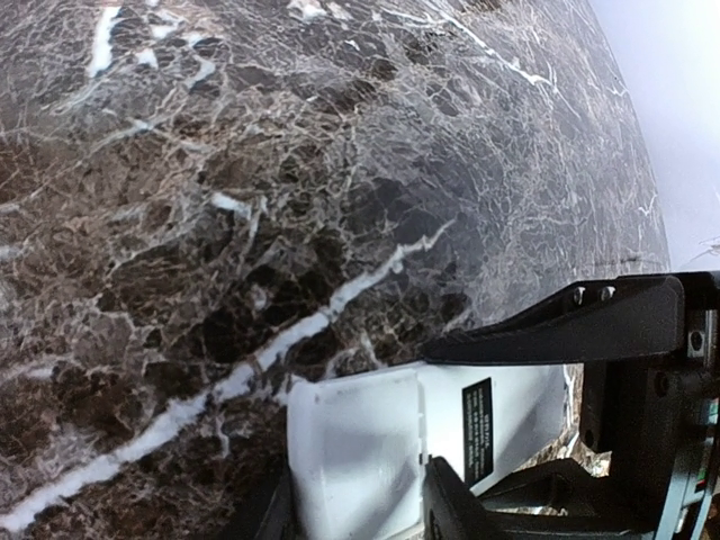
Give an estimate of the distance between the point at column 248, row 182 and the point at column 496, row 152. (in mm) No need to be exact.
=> approx. 127 mm
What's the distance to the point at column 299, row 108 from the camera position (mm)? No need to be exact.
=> approx. 112 mm
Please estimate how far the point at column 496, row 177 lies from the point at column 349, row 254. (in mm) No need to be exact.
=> approx. 96 mm
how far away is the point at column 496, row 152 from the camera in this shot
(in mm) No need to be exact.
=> approx. 173 mm
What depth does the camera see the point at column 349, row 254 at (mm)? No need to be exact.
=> approx. 117 mm
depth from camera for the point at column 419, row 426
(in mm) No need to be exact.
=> approx. 99 mm
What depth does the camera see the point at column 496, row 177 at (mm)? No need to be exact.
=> approx. 169 mm
